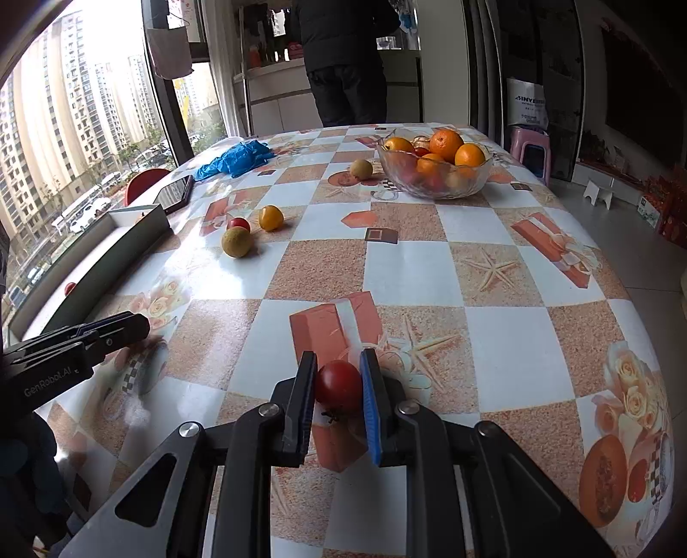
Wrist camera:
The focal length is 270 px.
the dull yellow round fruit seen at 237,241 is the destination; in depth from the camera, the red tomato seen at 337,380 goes farther
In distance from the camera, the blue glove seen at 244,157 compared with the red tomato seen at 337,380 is farther.
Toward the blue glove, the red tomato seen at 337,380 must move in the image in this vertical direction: up.
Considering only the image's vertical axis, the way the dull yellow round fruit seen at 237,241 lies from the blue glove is down.
